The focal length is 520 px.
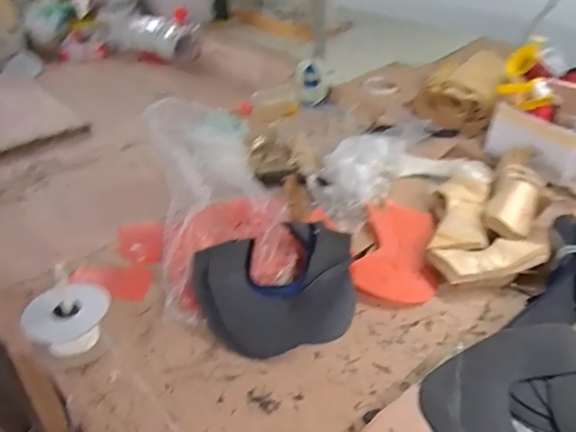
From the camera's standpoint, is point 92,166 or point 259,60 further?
point 259,60

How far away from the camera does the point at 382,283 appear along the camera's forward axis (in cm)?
68.9

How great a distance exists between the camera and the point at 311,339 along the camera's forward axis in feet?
2.007

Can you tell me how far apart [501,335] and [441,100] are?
0.535 metres

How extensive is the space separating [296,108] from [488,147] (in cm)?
41.5

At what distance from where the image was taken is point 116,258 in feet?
2.464

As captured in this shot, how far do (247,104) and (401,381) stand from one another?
0.711 metres

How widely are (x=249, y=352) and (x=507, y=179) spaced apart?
463 mm

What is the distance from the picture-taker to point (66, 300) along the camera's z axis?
603mm

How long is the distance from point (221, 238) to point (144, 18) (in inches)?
36.87

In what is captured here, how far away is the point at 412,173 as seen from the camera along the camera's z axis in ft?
2.904

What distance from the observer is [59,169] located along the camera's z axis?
0.930 metres

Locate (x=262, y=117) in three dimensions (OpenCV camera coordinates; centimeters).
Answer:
(-5.4, -21.2, 112.2)

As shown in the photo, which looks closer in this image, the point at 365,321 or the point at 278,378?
the point at 278,378

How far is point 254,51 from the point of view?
139.4 centimetres

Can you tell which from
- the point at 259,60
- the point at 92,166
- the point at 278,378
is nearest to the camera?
the point at 278,378

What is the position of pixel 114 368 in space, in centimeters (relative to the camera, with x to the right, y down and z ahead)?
(-19.6, 17.2, 59.7)

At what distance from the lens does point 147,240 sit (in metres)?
0.778

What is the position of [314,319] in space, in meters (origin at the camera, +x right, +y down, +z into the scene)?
(0.031, 0.123, 0.620)

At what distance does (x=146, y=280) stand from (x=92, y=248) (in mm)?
94

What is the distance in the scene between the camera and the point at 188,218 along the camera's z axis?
777mm

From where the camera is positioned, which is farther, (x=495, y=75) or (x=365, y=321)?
(x=495, y=75)

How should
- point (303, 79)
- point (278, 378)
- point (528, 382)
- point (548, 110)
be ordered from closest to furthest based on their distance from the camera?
point (528, 382)
point (278, 378)
point (548, 110)
point (303, 79)
